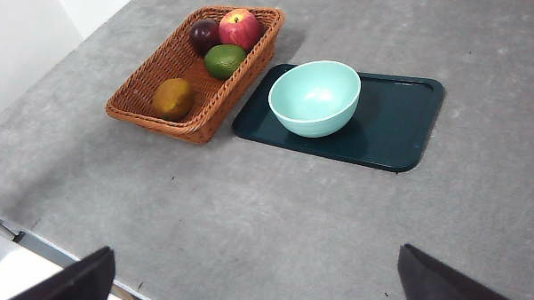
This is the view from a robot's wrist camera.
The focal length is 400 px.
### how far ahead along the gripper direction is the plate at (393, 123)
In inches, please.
15.9 in

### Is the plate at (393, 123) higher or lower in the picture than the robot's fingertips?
higher

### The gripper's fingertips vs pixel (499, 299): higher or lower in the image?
higher

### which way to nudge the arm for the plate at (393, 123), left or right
right

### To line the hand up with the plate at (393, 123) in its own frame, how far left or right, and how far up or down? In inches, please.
right by 7.0 in, down by 2.8 in

